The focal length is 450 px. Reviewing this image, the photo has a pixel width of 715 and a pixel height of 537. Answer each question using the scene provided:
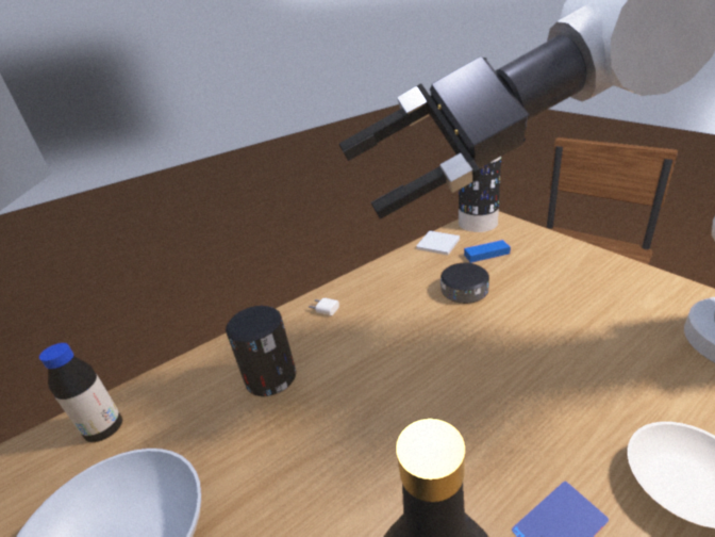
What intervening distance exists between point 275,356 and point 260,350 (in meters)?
0.026

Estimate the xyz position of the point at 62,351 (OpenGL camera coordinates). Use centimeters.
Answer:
(-34.9, -9.8, -56.3)

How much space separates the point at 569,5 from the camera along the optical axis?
1.486 feet

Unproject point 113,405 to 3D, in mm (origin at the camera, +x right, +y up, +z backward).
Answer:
(-323, -182, -626)

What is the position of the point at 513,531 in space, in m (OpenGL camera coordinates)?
(0.158, -0.265, -0.442)

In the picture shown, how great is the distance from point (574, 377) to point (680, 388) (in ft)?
0.429

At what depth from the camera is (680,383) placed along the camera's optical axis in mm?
562

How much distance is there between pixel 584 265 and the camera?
810 millimetres

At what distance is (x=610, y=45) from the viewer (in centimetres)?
38.3

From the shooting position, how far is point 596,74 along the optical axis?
403 millimetres

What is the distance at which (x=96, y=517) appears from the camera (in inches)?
20.24

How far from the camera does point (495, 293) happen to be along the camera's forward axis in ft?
2.540

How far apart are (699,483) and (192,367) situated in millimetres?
676

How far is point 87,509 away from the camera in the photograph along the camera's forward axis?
51.5cm

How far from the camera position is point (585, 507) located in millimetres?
449

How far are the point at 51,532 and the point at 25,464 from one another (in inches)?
6.17

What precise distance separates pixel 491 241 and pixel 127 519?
0.751 meters

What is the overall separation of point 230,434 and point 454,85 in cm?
49.8
